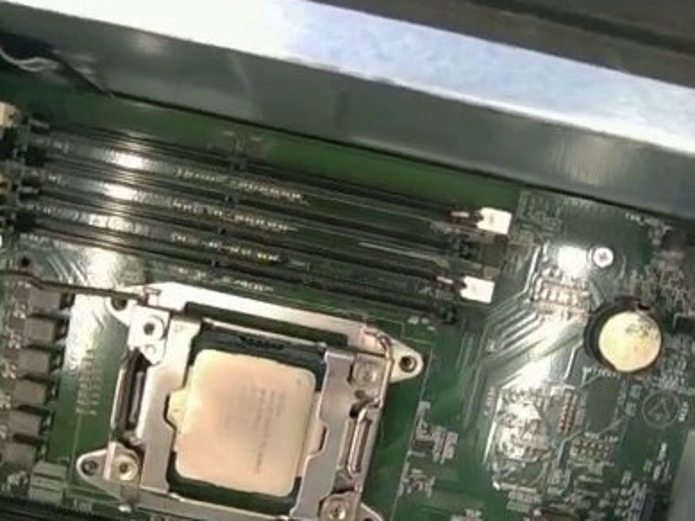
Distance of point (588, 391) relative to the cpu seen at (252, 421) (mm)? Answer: 111 mm
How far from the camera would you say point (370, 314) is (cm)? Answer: 22.9 cm
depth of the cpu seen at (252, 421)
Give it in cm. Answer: 22.1 cm
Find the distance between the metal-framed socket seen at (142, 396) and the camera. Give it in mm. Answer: 223 mm
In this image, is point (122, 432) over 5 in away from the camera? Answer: yes
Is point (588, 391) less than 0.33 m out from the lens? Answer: yes
